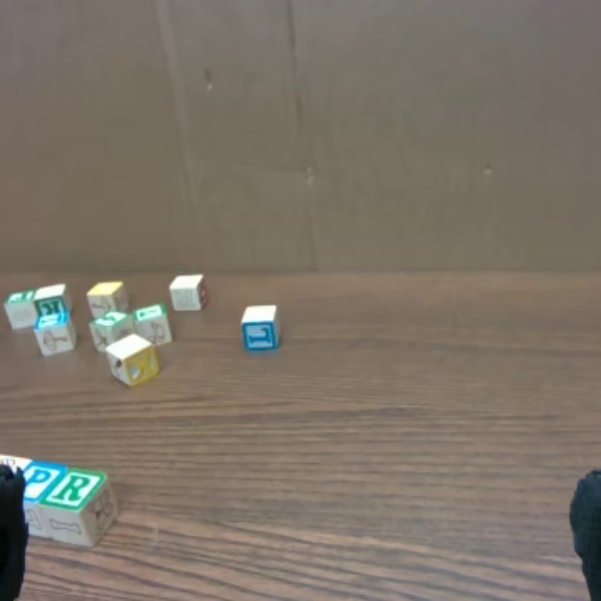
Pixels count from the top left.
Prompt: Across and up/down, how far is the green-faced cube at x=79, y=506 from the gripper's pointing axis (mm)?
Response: left: 134 mm; down: 164 mm

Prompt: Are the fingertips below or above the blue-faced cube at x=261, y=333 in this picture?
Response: below

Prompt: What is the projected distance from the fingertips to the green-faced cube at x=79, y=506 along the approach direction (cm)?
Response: 15.6 cm

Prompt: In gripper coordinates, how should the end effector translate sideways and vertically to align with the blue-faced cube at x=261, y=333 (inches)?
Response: left: 2.0 in; down: 6.4 in

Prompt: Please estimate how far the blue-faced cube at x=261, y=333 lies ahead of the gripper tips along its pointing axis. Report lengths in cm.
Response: 36.2 cm

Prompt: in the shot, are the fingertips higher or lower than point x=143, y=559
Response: higher

